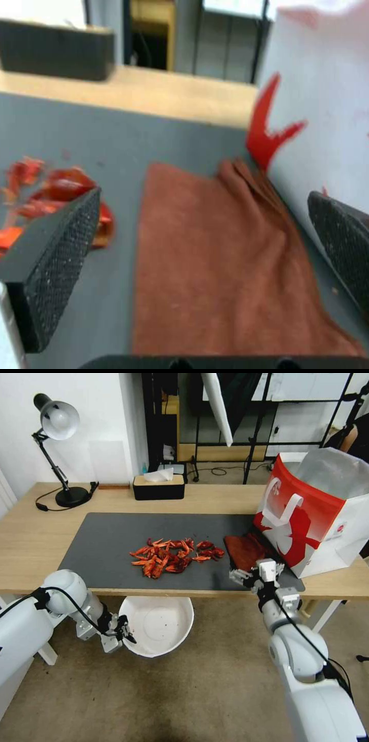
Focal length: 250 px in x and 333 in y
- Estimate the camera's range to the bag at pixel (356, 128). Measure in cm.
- 18.0 centimeters
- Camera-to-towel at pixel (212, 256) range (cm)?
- 21.1 centimeters
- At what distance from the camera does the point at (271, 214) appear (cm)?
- 24.8 centimeters
